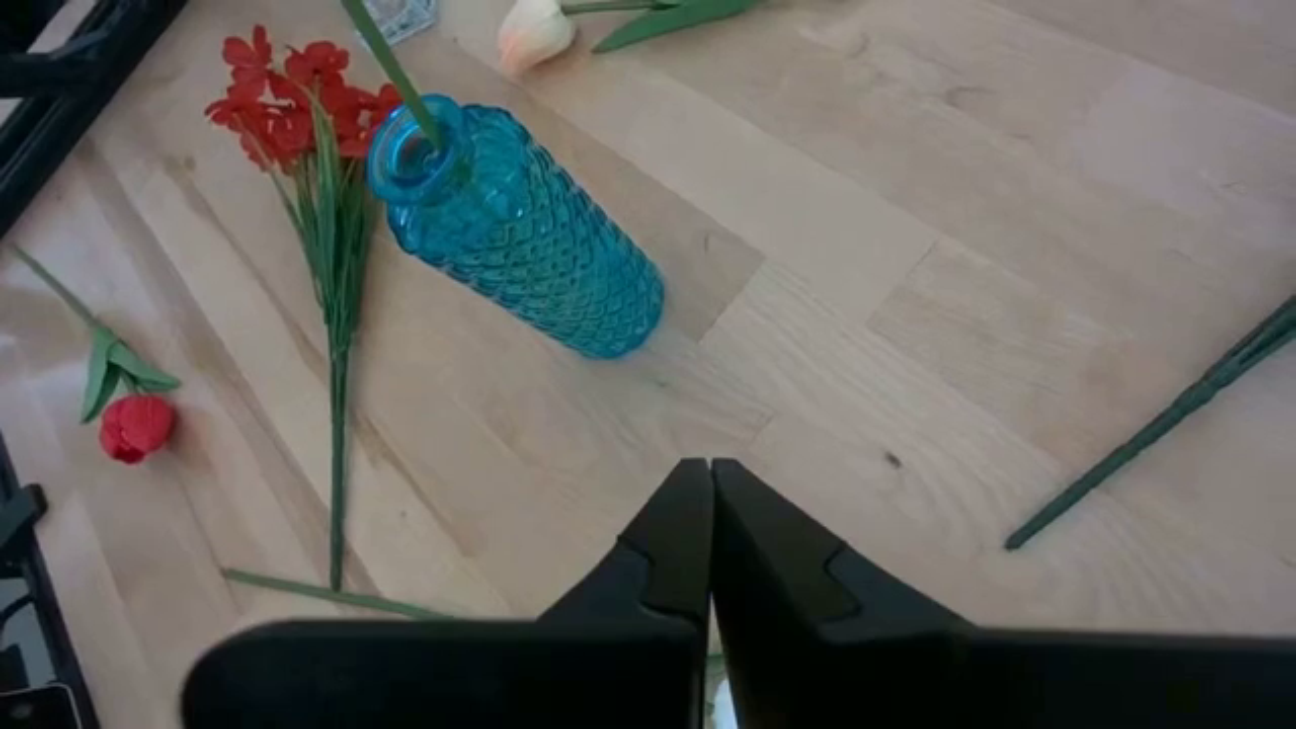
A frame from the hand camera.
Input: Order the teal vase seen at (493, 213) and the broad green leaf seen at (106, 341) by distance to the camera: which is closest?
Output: the teal vase
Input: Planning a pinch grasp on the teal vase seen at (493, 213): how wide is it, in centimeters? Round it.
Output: 5 centimeters
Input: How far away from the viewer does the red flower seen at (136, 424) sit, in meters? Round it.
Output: 0.38 meters
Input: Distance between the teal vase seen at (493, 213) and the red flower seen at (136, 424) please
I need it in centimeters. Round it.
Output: 33 centimeters
